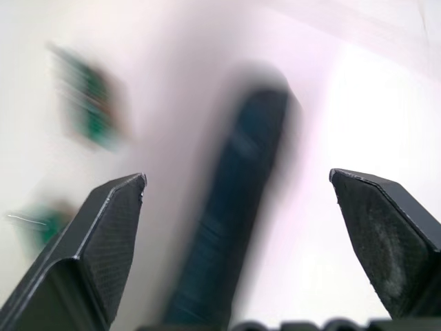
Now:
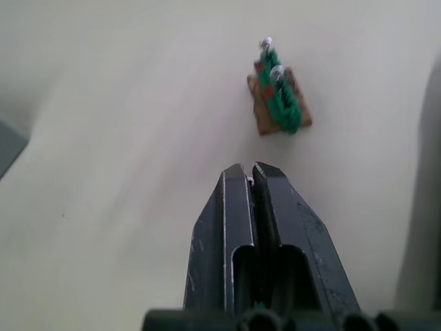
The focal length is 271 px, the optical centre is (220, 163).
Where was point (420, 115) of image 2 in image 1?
[201, 122]
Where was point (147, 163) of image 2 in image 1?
out of view
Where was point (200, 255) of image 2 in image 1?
on the gripper
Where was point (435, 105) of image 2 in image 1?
[214, 113]
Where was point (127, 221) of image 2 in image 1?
out of view
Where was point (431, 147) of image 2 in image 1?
[201, 153]
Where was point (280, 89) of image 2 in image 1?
[79, 93]
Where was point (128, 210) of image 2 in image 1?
out of view
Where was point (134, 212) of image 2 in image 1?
out of view
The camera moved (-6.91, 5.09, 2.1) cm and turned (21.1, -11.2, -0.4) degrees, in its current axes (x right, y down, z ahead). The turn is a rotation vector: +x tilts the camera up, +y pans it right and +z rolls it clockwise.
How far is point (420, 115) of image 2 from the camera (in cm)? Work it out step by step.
Same point in image 1: (201, 122)
Lens distortion: small
With the camera's turn undone = (201, 122) rotated by (-21.1, 11.2, 0.4) degrees = (255, 224)
Parallax in x = 255 - 420 = -165 px
Pixels from centre = 255 - 220 = 35 px
Depth = (focal length · move right - pixels from centre · move ahead) / parallax = (271 · (-6.91) - 35 · 2.1) / (-165) = (-1872.61 - 73.5) / (-165) = -1946.11 / (-165) = 11.8 cm
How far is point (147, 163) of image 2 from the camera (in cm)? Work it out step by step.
Same point in image 1: out of view, so can't triangulate
Estimated depth ≈ 13.4 cm
